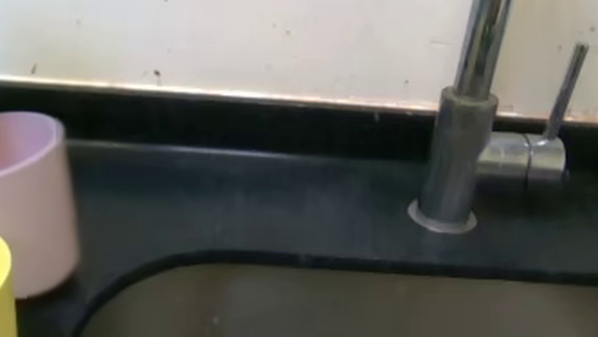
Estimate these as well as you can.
* **point (119, 63) camera depth:** 18.6 inches
* **range to point (262, 103):** 18.6 inches
* **farther item, point (11, 76) vs point (458, 330):** Point (11, 76)
* **point (119, 63) distance from point (364, 76):** 7.7 inches
* **closer: point (364, 76) or point (460, 222):** Point (460, 222)
* **distance from camera to point (179, 92):** 18.6 inches
* **dist point (179, 92) to point (262, 103):** 2.6 inches
